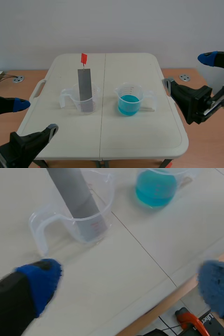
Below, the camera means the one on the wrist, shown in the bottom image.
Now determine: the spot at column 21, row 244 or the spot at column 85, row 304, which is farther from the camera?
the spot at column 21, row 244
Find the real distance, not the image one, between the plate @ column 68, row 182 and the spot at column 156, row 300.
22.2 cm
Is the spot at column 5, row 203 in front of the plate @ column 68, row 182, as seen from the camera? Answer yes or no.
no
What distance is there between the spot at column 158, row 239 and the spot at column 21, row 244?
23.6 cm
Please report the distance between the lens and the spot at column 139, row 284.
29.6 cm
